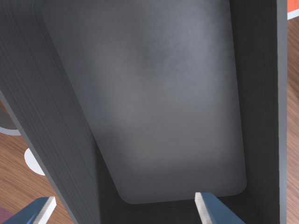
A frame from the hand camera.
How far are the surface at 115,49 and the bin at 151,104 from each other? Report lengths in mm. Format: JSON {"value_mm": 72}
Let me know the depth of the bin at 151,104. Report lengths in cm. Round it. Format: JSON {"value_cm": 22}
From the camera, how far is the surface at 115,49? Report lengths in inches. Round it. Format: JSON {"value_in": 8}
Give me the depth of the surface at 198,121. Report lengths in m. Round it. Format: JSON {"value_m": 0.22}
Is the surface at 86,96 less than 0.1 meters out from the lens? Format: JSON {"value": false}
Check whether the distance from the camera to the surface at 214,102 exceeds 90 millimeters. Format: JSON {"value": true}
